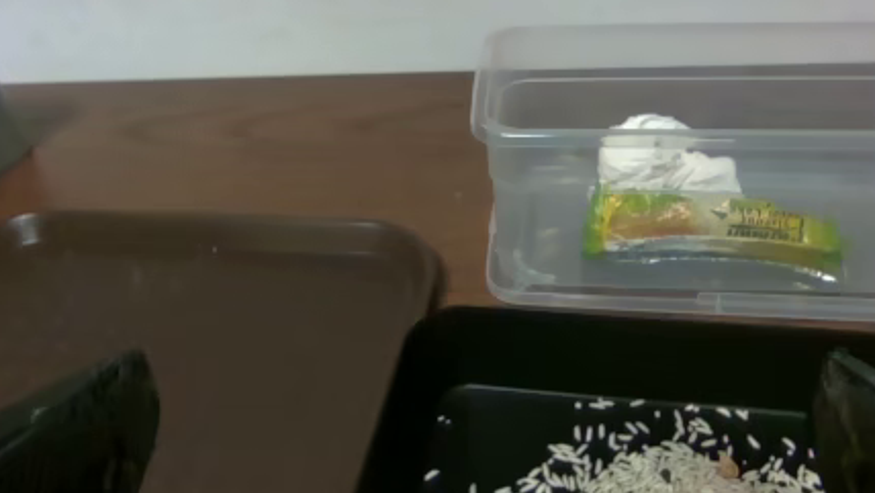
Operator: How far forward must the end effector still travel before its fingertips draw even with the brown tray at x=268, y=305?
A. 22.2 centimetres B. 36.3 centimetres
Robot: A.
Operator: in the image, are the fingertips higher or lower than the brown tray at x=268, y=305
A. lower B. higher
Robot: A.
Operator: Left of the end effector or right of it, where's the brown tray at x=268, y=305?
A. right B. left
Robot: B.
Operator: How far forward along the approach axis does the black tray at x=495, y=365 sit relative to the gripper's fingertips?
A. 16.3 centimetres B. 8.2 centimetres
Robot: A.
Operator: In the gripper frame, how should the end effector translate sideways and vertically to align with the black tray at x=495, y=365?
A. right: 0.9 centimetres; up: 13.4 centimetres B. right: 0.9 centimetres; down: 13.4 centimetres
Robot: B.
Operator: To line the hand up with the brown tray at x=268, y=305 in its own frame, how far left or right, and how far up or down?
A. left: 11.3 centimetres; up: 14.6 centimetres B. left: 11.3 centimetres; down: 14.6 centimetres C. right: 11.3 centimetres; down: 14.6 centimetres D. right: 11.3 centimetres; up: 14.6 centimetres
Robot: B.
